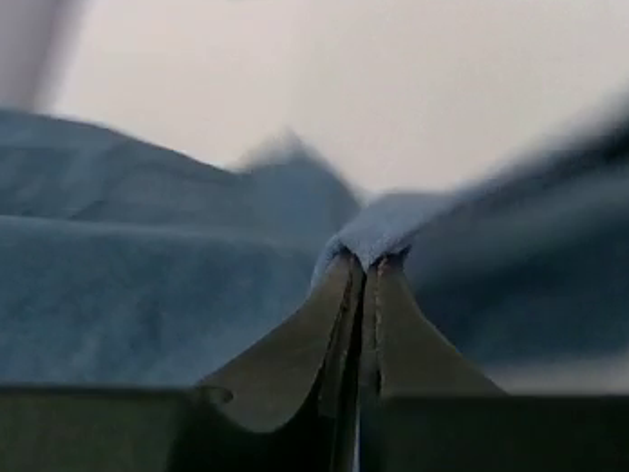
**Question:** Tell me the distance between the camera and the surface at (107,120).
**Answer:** The z-distance from the camera to the surface at (107,120) is 78.2 cm.

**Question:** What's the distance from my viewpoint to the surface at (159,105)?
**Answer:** The surface at (159,105) appears at a camera distance of 73.2 cm.

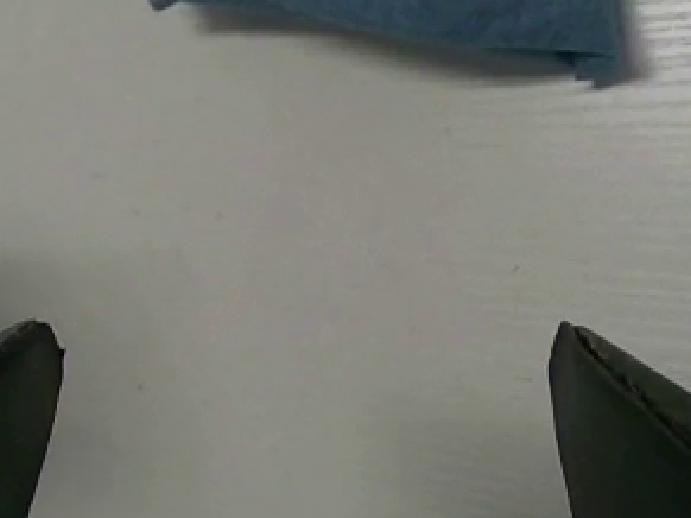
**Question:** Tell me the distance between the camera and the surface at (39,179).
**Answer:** The z-distance from the camera to the surface at (39,179) is 35.4 cm.

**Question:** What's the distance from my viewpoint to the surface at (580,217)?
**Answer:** The surface at (580,217) appears at a camera distance of 23.8 cm.

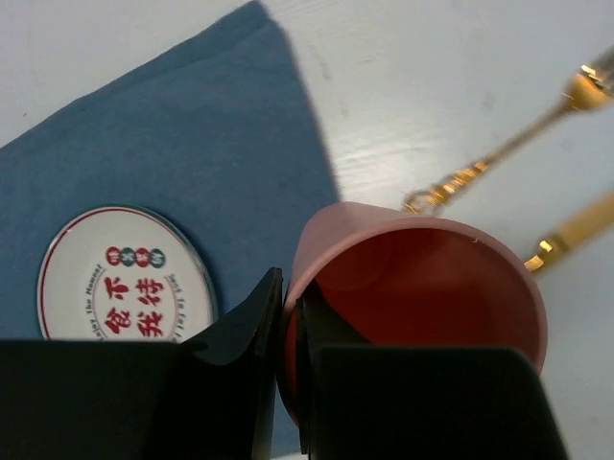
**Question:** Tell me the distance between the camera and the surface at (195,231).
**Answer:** The z-distance from the camera to the surface at (195,231) is 33.2 cm.

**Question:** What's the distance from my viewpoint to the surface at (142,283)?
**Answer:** The surface at (142,283) appears at a camera distance of 35.0 cm.

